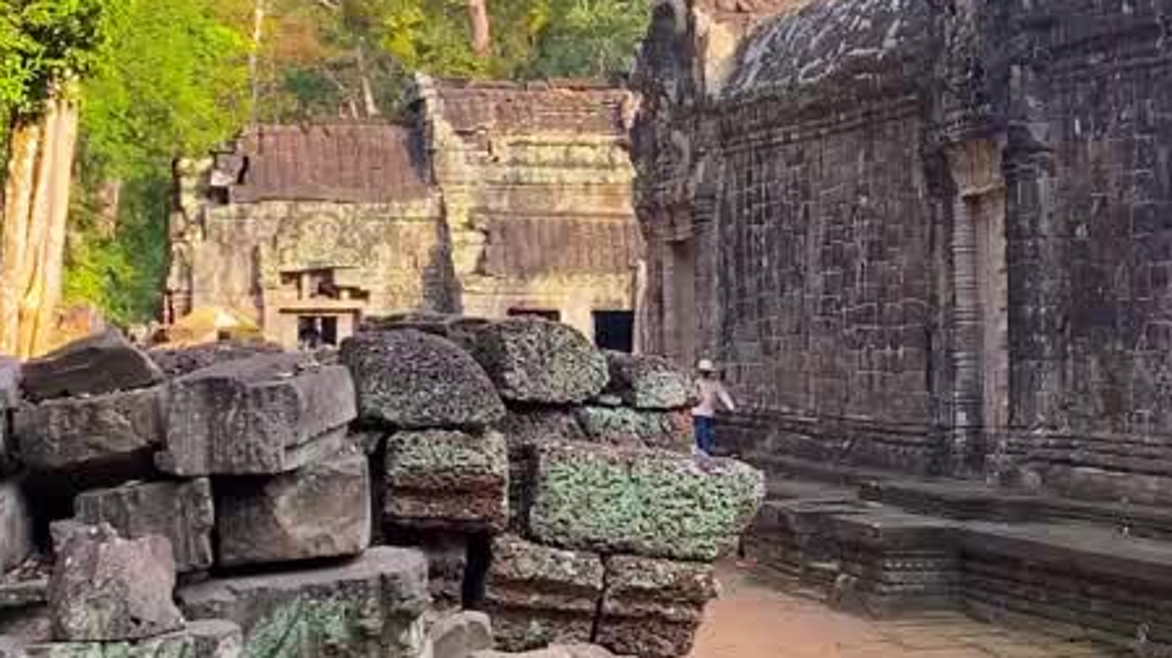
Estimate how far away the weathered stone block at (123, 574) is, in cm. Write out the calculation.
Opposite edges: (48, 580), (176, 580)
Physical size: about 29.6 cm
Size in pixels = 176 - 48 = 128 px
Focal length: about 2380 px
Distance from the camera = focal length * physical size / size in pixels = 2380 * 29.6 / 128 = 550.4 cm
